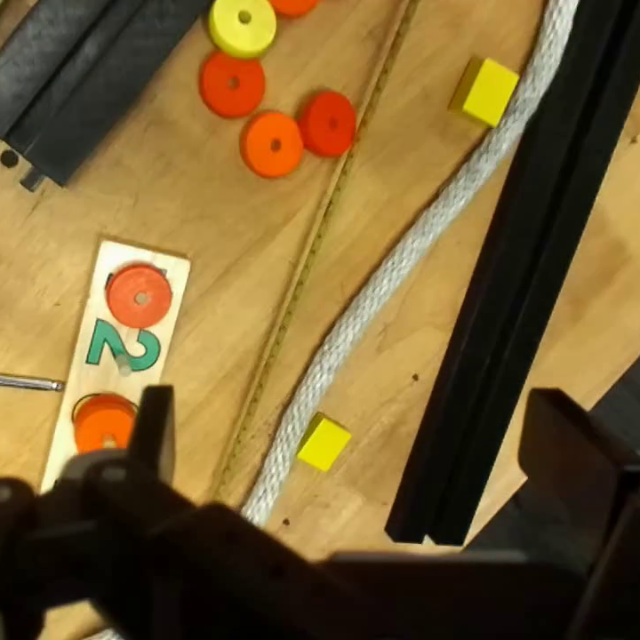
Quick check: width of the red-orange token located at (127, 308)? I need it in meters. 0.036 m
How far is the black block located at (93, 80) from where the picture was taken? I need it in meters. 0.331 m
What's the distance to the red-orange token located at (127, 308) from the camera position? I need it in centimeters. 36.5 cm
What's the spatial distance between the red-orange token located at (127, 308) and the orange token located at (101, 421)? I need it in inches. 2.6 in
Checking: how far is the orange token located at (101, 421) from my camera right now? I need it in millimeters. 371 mm
